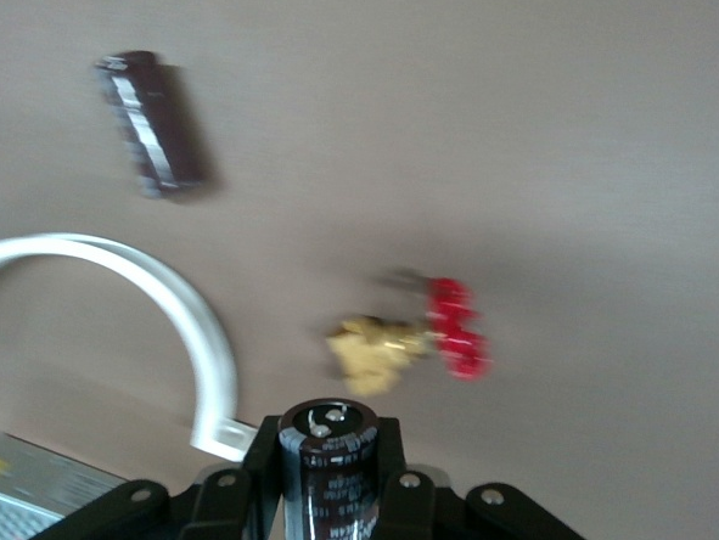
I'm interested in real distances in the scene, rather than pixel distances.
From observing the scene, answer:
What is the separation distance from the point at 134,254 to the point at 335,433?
0.157 metres

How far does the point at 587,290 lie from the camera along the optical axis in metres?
0.256

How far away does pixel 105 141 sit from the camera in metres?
0.235

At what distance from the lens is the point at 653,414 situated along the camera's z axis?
0.272 meters

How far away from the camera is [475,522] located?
0.105 metres

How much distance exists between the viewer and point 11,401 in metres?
0.261

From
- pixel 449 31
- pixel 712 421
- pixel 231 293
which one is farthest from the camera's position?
pixel 712 421

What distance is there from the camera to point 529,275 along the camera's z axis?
9.97 inches

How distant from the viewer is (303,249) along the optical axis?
248 mm

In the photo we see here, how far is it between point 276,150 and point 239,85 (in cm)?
3.5

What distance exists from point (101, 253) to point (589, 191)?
246 millimetres

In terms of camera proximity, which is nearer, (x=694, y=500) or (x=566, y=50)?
(x=566, y=50)

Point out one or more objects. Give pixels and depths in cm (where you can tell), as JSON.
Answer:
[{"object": "white ring", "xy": [174, 291]}, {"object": "electrolytic capacitor", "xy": [327, 489], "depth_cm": 13.1}]

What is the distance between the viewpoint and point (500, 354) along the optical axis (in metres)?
0.262

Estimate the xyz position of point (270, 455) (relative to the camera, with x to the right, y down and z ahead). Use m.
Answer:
(-0.026, 0.053, 0.134)

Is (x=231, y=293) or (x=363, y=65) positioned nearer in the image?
(x=363, y=65)

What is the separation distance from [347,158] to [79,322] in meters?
0.169

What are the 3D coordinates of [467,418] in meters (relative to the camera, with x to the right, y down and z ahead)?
(0.062, 0.086, 0.269)
